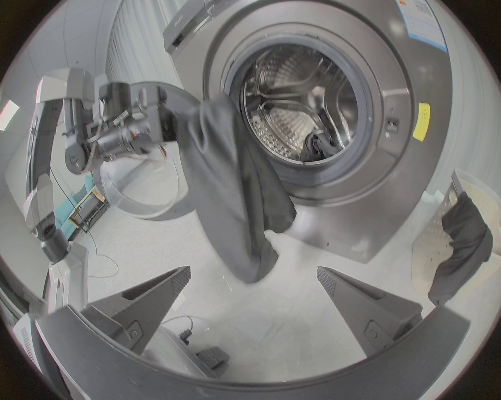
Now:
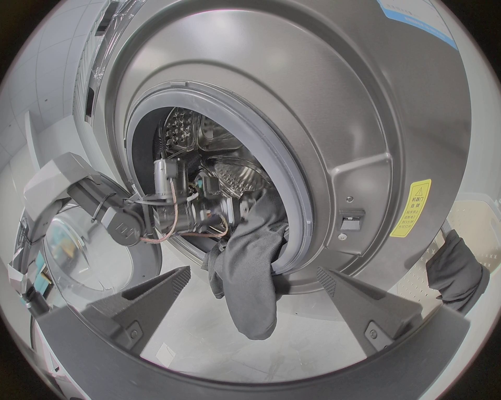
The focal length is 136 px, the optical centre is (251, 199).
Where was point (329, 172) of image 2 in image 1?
[382, 93]
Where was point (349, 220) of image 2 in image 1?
[391, 125]
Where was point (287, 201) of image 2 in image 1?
[360, 106]
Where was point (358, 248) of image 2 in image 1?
[396, 149]
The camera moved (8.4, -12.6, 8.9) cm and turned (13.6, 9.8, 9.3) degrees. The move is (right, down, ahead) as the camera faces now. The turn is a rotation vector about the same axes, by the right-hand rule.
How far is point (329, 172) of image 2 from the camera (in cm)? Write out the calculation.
Same point in image 1: (382, 93)
Lens distortion: too large to triangulate
Depth: about 8.9 cm
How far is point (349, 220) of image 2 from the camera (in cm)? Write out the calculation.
Same point in image 1: (391, 125)
Lens distortion: too large to triangulate
Depth: about 10.1 cm
